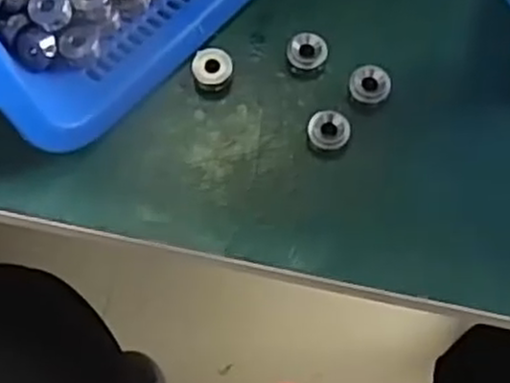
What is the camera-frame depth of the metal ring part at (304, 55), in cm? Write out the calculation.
Edge pixels: (285, 52), (328, 52)
True span parallel to the image plane ≈ 2.1 cm
Span in the image = 328 - 285 = 43 px
Focal length ≈ 750 px
Distance from the camera = focal length × true span / span in the image = 750 × 2.1 / 43 = 36.6 cm
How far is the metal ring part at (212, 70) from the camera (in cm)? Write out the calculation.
Edge pixels: (211, 47), (211, 92)
True span parallel to the image plane ≈ 2.3 cm
Span in the image = 92 - 47 = 45 px
Distance from the camera = focal length × true span / span in the image = 750 × 2.3 / 45 = 38.3 cm
